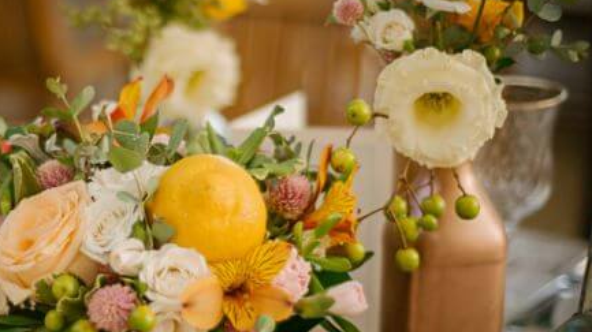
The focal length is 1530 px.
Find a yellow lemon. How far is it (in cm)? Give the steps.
Pixel: (211, 206)
Edges: (163, 175), (261, 241)
Size in pixels = sqrt((261 - 163)^2 + (241 - 175)^2) = 118 px
True size ≈ 6.8 cm
Distance from the camera = focal length * true size / size in pixels = 1530 * 6.8 / 118 = 88.2 cm
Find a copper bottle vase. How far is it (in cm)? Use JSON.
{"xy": [445, 327], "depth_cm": 100.0}
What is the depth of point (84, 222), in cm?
88.4
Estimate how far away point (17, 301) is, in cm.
88.7
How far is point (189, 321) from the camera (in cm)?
85.1
